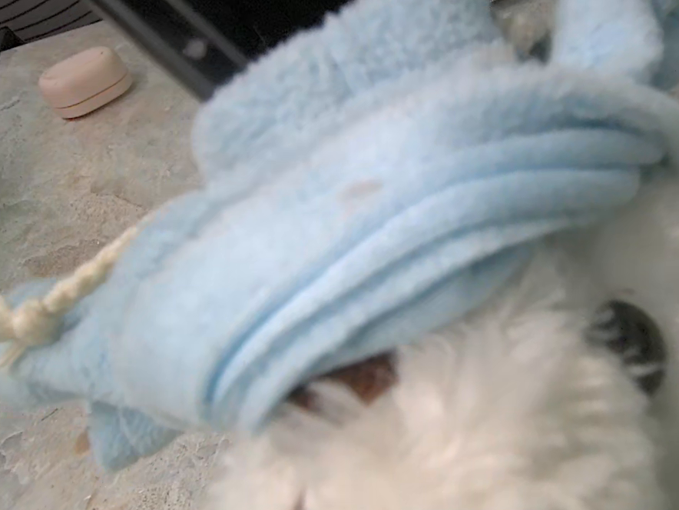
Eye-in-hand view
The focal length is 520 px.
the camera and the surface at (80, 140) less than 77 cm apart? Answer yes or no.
yes

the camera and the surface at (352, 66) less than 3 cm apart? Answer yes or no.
no

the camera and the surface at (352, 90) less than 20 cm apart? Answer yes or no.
yes

